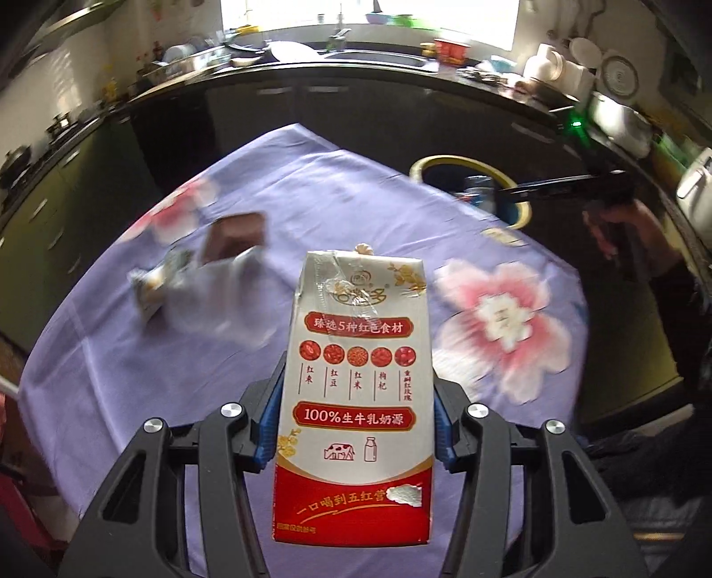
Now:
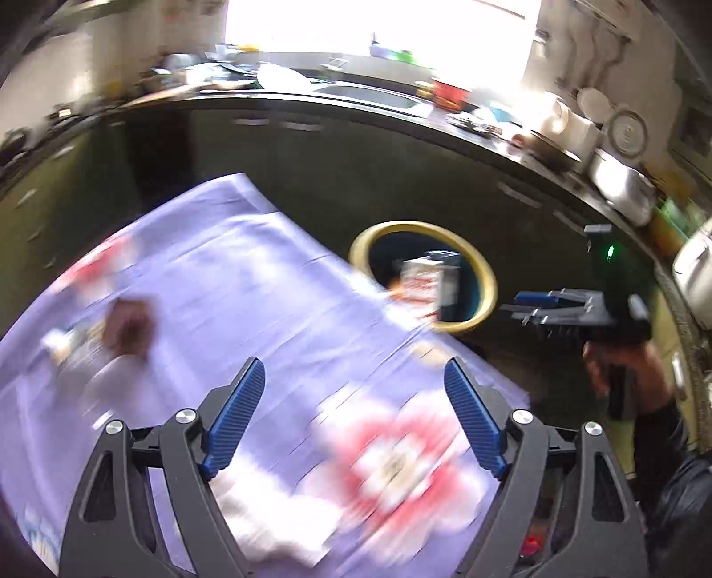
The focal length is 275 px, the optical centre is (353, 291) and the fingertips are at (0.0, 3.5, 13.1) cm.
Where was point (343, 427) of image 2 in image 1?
[458, 287]
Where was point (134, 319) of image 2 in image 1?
[241, 233]
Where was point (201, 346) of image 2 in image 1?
[315, 246]
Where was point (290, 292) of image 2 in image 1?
[381, 199]
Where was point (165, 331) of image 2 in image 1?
[273, 242]
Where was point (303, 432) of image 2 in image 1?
[430, 291]
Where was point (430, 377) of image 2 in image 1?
[506, 251]
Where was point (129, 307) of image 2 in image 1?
[236, 221]
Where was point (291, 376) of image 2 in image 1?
[407, 253]
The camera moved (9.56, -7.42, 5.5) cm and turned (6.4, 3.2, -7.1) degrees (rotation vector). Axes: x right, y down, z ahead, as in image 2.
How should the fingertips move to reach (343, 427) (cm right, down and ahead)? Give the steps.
Same point in image 1: (458, 287)
Lens distortion: too large to triangulate
Estimated depth ≈ 20.7 cm
Right of the camera ≈ -0.8 cm
Down from the camera ≈ 11.2 cm
From the fingertips = (right, down, depth) - fingertips = (-0.8, 11.2, 20.7) - (0.0, 3.5, 13.1) = (-0.8, 7.7, 7.6) cm
Would closing now pinch that exact spot? no
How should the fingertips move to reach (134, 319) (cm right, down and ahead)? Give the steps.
Same point in image 1: (241, 233)
Lens distortion: too large to triangulate
Estimated depth ≈ 21.3 cm
Right of the camera ≈ -22.4 cm
Down from the camera ≈ 2.9 cm
From the fingertips = (right, down, depth) - fingertips = (-22.4, 2.9, 21.3) - (0.0, 3.5, 13.1) = (-22.4, -0.6, 8.2) cm
Would closing now pinch that exact spot? no
